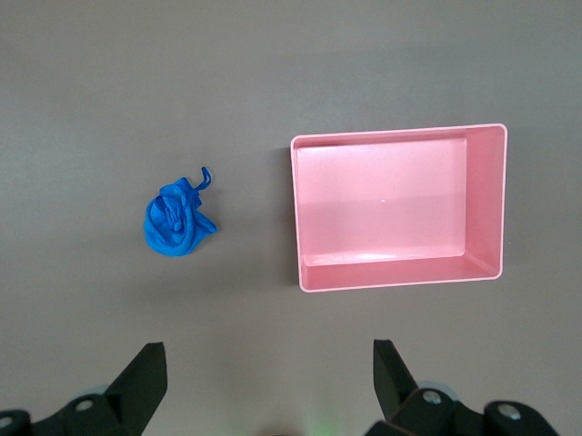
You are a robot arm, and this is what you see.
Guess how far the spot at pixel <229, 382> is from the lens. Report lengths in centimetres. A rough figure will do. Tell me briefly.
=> From where the picture was taken, the spot at pixel <229, 382> is about 69 cm away.
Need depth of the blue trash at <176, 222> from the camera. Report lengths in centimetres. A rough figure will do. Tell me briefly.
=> The blue trash at <176, 222> is at a depth of 57 cm.
